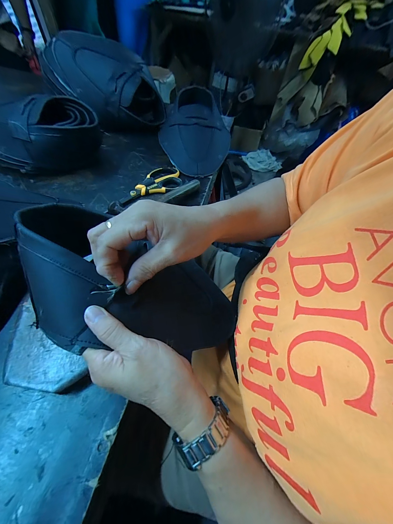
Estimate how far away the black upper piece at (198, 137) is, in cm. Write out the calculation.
Opposite edges: (194, 86), (194, 177)
Physical span ≈ 23.0 cm
Apparent span = 177 - 86 = 91 px
Focal length ≈ 210 px
Depth = focal length · physical span / apparent span = 210 · 23.0 / 91 = 53.1 cm
